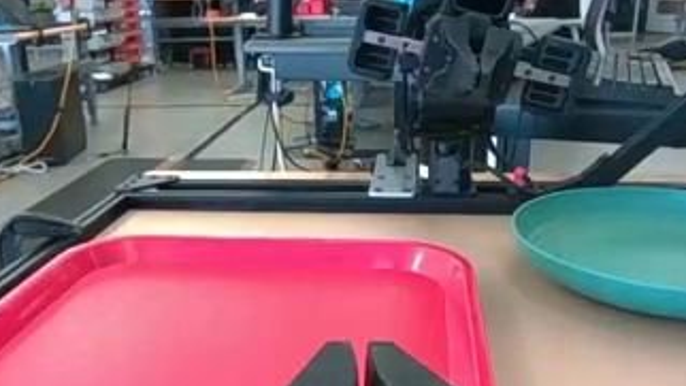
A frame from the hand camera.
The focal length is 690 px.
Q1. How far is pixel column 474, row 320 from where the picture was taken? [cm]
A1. 47.0

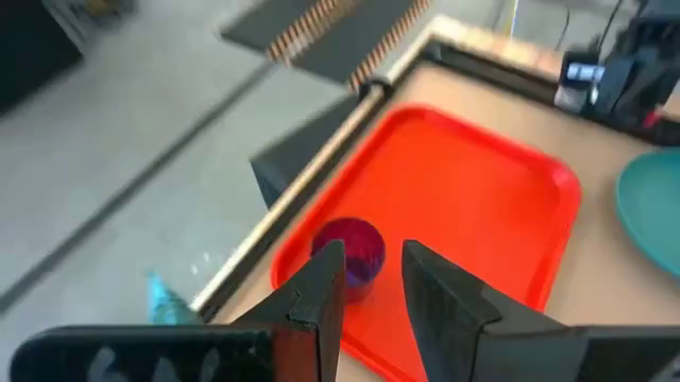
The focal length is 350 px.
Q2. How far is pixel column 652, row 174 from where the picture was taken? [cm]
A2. 60.9

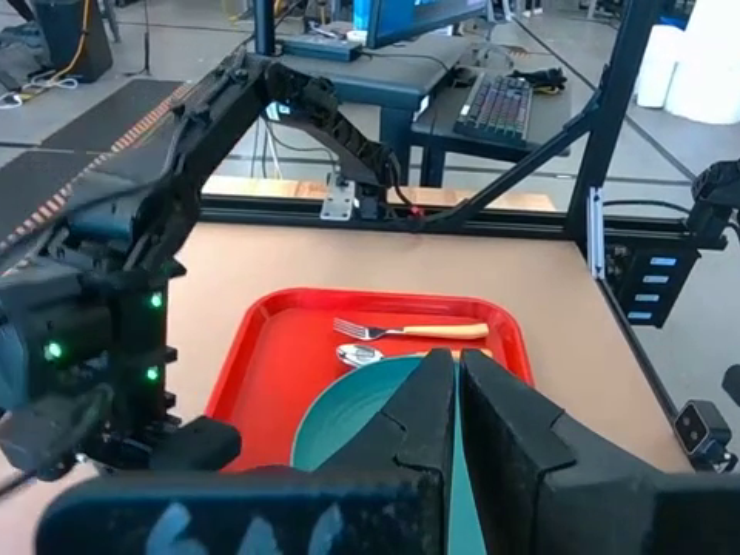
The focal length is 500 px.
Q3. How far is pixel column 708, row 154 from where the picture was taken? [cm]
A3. 324.3

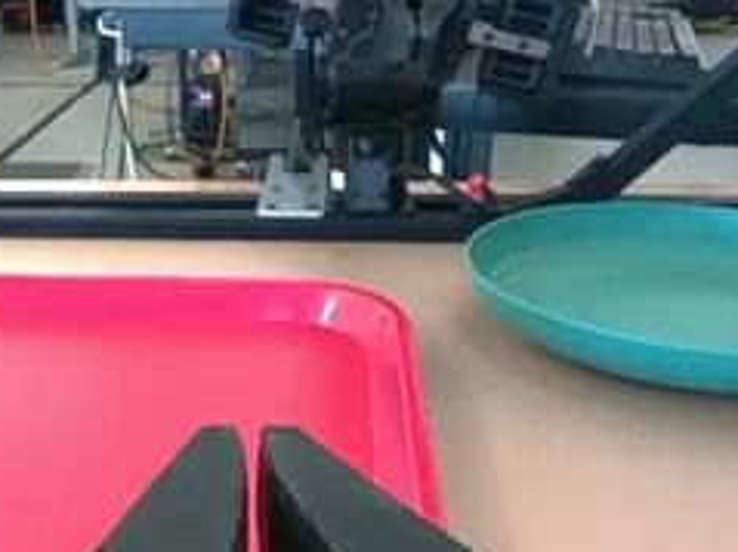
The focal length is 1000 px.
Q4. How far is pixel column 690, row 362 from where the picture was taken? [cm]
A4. 51.8

